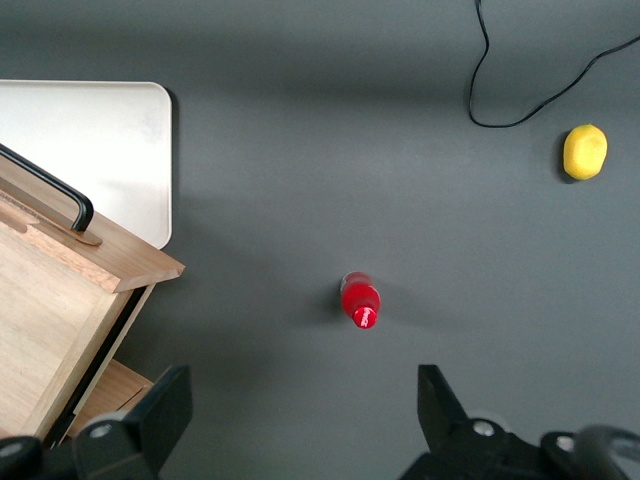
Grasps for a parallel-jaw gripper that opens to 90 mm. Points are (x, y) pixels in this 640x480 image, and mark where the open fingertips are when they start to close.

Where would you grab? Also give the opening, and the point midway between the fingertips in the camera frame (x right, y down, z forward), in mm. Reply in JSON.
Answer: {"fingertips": [[343, 317], [381, 295]], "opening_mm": 54, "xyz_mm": [45, 82, 473]}

